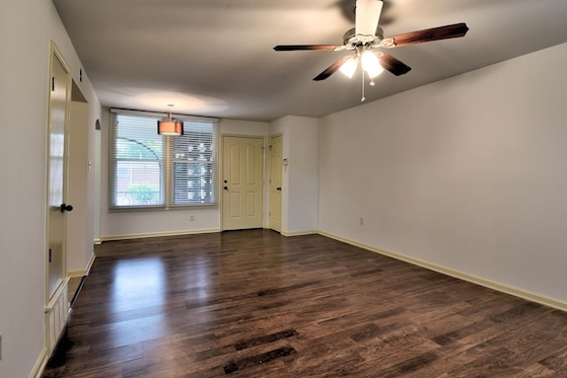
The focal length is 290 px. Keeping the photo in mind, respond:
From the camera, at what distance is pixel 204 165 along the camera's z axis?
5.94 metres

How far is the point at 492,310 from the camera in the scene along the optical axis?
8.79ft

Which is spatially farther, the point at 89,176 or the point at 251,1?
the point at 89,176

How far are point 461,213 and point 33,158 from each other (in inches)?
158

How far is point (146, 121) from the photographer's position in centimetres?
541

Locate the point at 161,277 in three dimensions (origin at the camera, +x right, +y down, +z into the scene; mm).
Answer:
(-1439, 1037, 3442)

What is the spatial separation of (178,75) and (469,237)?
3911 millimetres

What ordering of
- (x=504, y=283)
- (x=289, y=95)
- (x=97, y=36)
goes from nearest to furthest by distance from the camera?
(x=97, y=36), (x=504, y=283), (x=289, y=95)

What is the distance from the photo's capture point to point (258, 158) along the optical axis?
6421 millimetres

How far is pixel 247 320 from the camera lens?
2436mm

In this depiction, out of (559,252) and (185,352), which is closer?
(185,352)

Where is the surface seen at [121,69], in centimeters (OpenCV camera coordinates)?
(-183, -135, 319)

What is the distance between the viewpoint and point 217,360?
1.93 meters

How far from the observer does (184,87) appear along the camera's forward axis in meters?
3.85

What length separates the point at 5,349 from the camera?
53.3 inches

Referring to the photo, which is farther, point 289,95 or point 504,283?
point 289,95

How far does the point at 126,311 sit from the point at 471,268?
366 centimetres

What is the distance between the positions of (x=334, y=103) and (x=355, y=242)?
239cm

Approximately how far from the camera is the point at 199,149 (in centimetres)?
585

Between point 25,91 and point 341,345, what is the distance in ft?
8.15

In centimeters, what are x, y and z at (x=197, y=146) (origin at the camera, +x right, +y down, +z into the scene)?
(-175, -87, 583)

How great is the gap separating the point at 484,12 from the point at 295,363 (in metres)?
2.79

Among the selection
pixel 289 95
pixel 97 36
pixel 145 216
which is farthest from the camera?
pixel 145 216
